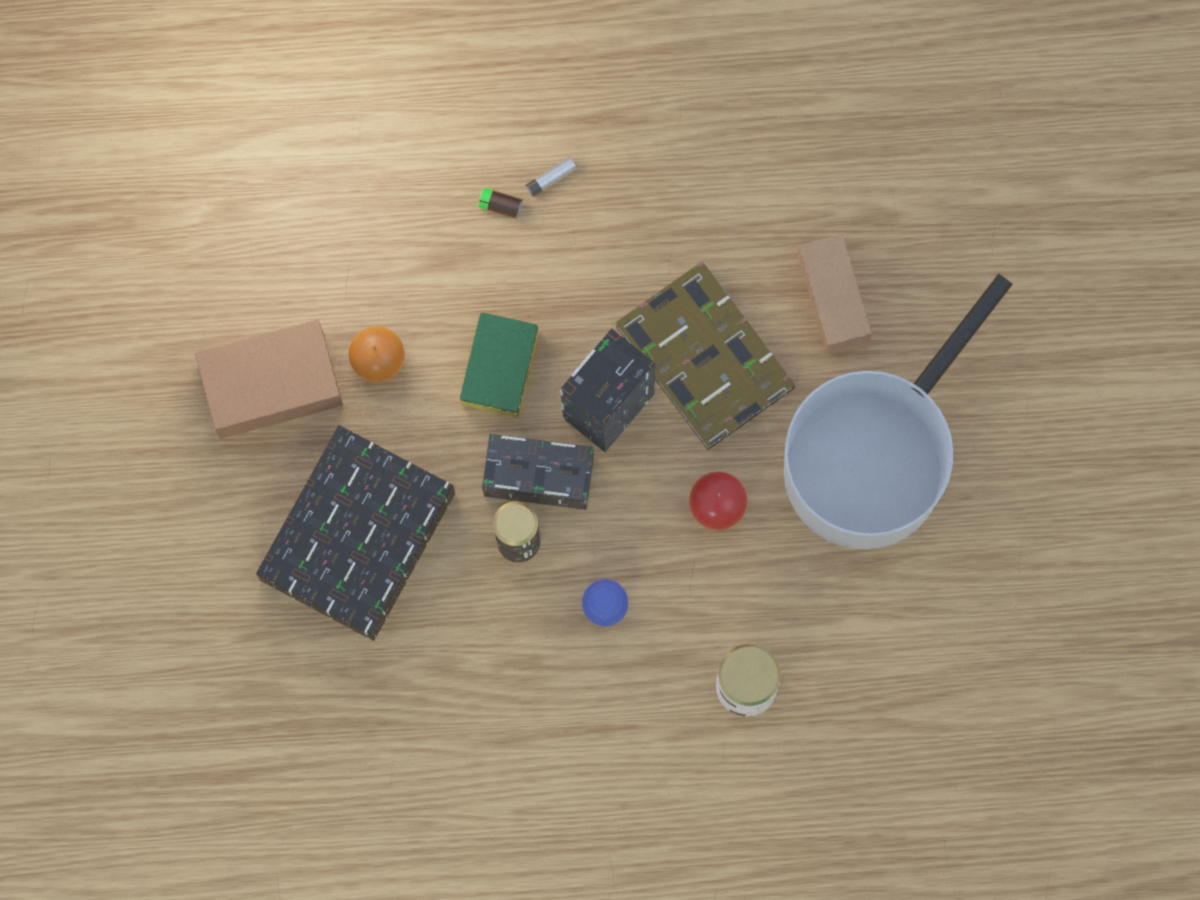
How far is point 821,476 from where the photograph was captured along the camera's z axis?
4.428 metres

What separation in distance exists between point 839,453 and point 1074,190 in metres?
0.444

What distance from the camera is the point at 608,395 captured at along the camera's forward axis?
4.270 metres

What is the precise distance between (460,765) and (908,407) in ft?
2.288

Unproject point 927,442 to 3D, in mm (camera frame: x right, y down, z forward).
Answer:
(400, -9, 4435)

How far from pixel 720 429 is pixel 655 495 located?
4.45 inches

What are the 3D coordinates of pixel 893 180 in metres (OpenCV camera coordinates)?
(0.364, -0.334, 4.502)

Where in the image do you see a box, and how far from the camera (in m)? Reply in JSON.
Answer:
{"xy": [356, 532], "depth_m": 4.363}

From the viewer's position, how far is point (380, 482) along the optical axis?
14.350 ft

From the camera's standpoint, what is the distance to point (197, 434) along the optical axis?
175.12 inches

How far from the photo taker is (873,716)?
14.354ft

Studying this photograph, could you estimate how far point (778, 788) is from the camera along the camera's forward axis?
14.303ft

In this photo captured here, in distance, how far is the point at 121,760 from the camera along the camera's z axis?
4372mm

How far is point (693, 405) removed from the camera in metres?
4.427

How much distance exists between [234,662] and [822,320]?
2.708 feet
